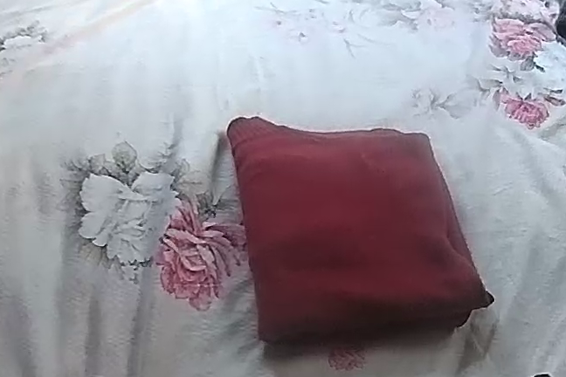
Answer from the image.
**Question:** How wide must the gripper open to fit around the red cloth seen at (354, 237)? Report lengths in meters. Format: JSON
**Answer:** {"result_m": 0.243}

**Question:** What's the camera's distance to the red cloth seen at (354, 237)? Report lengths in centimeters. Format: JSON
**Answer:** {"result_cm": 56.5}

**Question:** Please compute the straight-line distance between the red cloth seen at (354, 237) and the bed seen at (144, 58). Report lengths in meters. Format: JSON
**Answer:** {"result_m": 0.516}

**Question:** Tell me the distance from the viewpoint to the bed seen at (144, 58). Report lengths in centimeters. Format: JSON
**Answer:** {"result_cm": 83.2}

